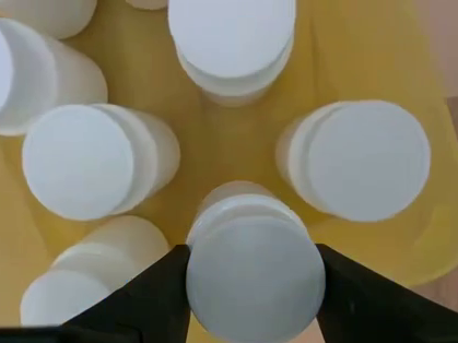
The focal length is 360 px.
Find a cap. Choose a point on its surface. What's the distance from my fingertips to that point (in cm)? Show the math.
Where the fingertips would meet: at (255, 262), depth: about 11.0 cm
Cap: at (255, 278), depth: about 8.9 cm
Forward = object depth - fingertip depth = 8.9 - 11.0 = -2.1 cm
Right of the fingertips: about -0.2 cm
Down from the fingertips: about 0.0 cm
Straight-line distance = sqrt(forward^2 + right^2 + down^2) = sqrt((-2.1)^2 + (-0.2)^2 + 0.0^2) = 2.1 cm
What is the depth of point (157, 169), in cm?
12.8
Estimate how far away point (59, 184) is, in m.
0.108
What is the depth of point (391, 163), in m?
0.103
